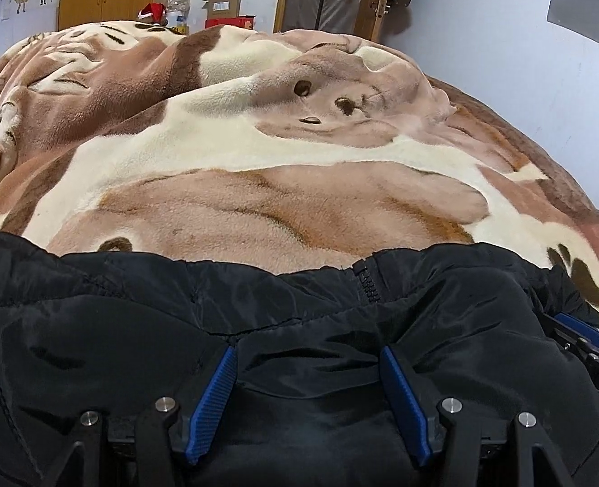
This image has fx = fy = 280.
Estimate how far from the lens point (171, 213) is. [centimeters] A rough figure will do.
20 centimeters
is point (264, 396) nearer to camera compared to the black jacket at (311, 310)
Yes
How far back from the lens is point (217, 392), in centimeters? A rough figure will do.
8 centimeters
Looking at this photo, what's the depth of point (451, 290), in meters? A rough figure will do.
0.13 meters
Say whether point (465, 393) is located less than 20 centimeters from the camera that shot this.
Yes
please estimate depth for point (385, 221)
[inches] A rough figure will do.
8 inches
